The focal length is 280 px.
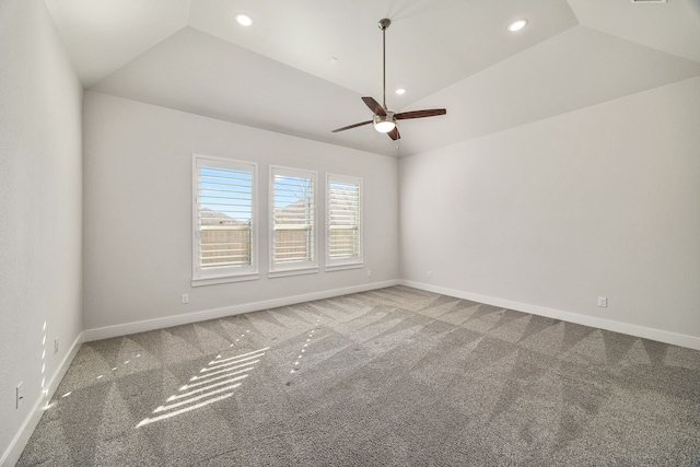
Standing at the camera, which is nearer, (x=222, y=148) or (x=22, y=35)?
(x=22, y=35)

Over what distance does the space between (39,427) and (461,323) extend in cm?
414

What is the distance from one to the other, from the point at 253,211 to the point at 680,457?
4.70 metres

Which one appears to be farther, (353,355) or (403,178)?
(403,178)

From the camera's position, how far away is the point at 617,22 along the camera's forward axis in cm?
257

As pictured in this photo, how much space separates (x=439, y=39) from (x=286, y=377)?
145 inches

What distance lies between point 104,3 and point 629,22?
448cm

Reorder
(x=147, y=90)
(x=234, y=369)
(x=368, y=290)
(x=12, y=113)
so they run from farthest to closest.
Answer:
(x=368, y=290) > (x=147, y=90) > (x=234, y=369) > (x=12, y=113)

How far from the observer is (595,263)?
3.70 m

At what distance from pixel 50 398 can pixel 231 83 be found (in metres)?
3.55

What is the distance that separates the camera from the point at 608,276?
3594 millimetres

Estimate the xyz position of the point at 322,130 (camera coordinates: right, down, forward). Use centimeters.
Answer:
(-48, -177, 480)

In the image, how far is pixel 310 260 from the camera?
511 cm

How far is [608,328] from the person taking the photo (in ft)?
11.7

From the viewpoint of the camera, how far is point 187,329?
3629mm

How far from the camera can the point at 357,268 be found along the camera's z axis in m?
5.72

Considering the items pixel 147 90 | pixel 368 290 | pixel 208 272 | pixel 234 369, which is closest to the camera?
pixel 234 369

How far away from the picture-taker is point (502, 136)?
4.58m

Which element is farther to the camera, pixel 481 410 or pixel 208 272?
pixel 208 272

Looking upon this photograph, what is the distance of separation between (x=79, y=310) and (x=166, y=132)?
2.35m

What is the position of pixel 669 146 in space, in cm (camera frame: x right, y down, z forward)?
(362, -99, 315)

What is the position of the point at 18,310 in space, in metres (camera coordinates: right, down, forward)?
(-2.00, 0.46, 1.68)

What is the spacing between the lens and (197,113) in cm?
389
